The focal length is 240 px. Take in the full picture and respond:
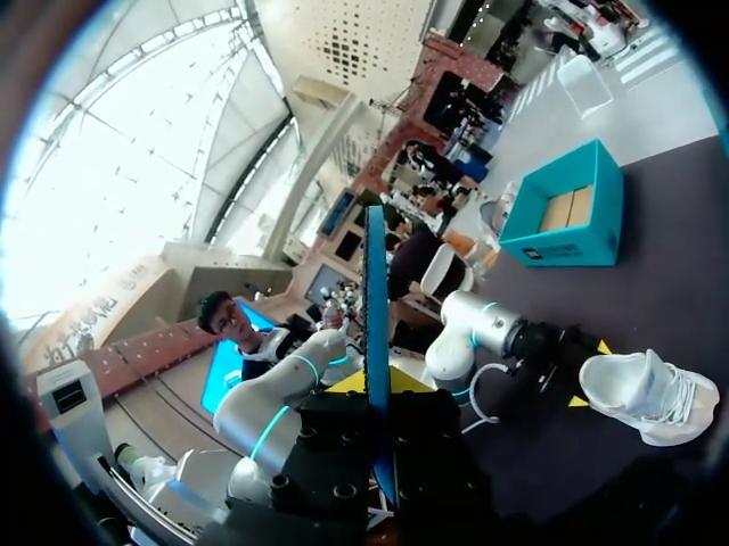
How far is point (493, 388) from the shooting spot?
1.820 feet

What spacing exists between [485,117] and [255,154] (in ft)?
22.451

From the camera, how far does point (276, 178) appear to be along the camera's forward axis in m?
6.716

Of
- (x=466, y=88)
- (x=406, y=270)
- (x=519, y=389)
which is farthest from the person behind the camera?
(x=466, y=88)

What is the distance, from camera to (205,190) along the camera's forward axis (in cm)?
510.5

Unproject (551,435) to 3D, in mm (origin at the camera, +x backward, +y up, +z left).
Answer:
(-302, -302, -331)

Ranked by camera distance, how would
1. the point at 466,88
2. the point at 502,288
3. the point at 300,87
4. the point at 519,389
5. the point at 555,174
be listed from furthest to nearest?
the point at 300,87 > the point at 466,88 > the point at 502,288 > the point at 555,174 > the point at 519,389

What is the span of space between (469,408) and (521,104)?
570.7cm

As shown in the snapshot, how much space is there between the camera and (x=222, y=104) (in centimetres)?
367.4

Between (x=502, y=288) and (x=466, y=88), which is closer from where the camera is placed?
(x=502, y=288)

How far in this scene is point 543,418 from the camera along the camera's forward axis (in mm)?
349

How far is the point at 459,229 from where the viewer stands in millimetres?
4226

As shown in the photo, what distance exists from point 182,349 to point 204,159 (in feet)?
16.344

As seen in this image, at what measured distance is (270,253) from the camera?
720.1cm

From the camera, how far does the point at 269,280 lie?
7153mm

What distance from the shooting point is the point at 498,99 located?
4.196 m

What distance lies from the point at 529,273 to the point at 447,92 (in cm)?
627.9

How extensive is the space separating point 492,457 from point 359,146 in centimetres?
769.7

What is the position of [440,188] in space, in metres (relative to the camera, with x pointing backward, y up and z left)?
(-5.046, 2.071, -1.326)

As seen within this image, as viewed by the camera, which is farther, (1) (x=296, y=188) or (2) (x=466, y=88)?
(1) (x=296, y=188)

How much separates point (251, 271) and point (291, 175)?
3.268 meters

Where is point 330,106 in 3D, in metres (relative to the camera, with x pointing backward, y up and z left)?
(-5.863, 5.346, 1.562)

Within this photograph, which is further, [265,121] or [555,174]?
[265,121]
